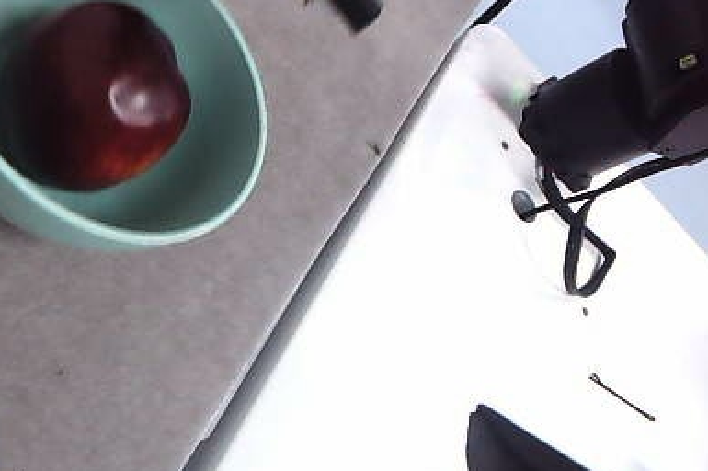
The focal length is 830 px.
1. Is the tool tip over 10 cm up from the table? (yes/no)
yes
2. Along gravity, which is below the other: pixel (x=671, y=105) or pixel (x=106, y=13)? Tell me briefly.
Of pixel (x=671, y=105) and pixel (x=106, y=13), pixel (x=106, y=13) is lower.
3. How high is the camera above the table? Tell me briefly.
The camera is 28.5 cm above the table.
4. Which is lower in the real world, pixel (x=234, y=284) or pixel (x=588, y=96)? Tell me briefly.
The one that's lower is pixel (x=234, y=284).
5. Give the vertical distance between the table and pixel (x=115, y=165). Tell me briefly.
Pixel (x=115, y=165) is 4.4 cm above the table.
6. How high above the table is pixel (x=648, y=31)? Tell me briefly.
Relative to the table, the height of pixel (x=648, y=31) is 9.8 cm.
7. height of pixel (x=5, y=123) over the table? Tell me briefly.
Pixel (x=5, y=123) is 1.6 cm above the table.
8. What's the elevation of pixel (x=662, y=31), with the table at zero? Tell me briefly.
Measured up from the table, pixel (x=662, y=31) is at 10.5 cm.
